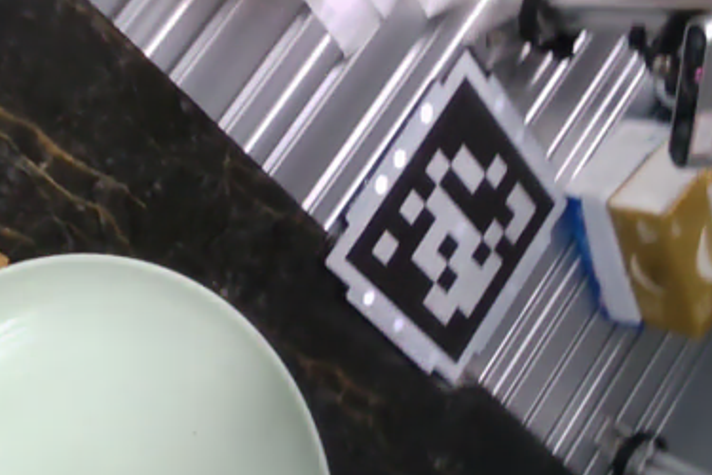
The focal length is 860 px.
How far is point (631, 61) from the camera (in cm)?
70.0
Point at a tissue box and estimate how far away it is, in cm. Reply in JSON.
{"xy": [638, 211], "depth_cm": 63.6}
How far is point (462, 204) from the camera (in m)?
0.610
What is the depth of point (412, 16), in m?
0.546
